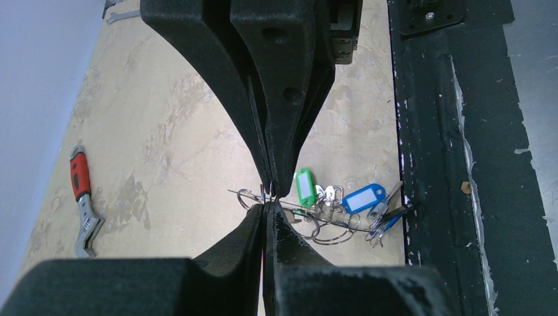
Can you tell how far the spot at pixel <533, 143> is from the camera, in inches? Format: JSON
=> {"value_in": 10.1}
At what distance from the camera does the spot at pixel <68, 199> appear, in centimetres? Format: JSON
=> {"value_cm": 55.4}
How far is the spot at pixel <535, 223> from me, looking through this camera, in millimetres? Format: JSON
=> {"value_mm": 239}
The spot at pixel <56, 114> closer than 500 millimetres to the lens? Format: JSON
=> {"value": false}
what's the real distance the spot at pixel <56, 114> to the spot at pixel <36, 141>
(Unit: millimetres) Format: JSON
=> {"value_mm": 78}
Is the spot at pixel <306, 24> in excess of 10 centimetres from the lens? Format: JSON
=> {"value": false}
